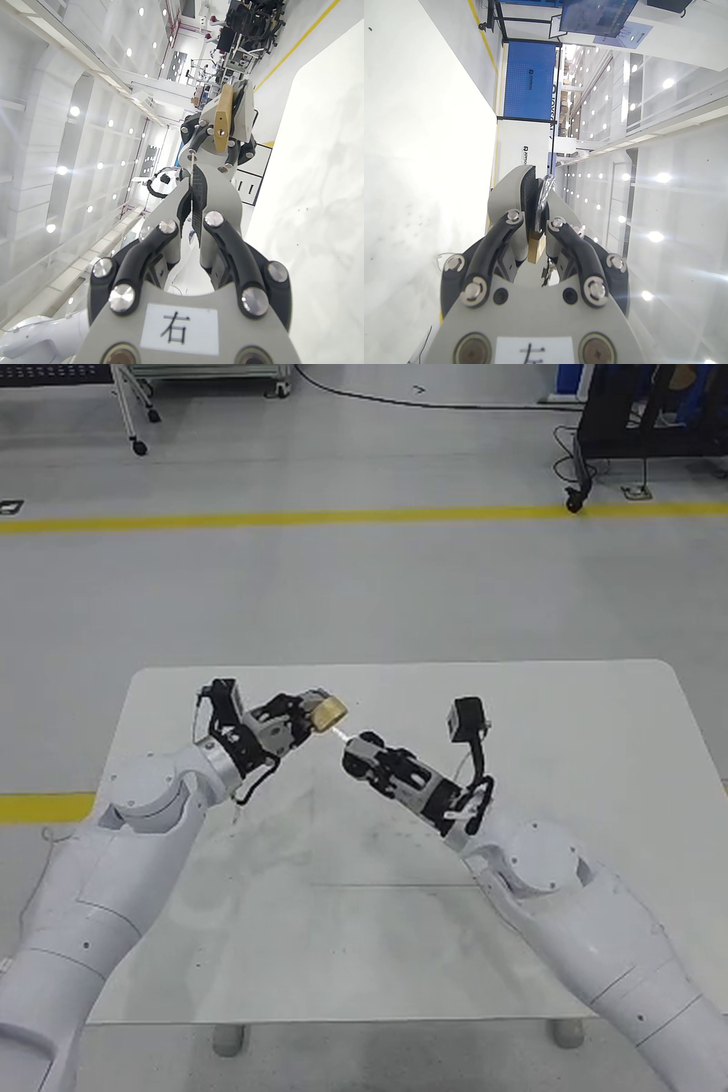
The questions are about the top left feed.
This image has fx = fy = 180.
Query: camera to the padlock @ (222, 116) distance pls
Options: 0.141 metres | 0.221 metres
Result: 0.141 metres
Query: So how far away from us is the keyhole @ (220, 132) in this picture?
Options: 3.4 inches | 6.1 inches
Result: 6.1 inches
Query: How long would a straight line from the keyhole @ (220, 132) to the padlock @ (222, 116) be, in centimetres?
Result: 1.6 centimetres.
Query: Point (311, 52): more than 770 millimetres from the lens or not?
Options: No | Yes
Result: Yes
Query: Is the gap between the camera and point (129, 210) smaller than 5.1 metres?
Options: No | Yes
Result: No
